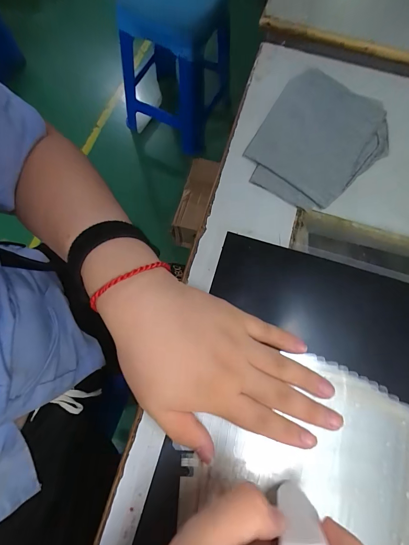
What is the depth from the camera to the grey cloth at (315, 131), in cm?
30.2
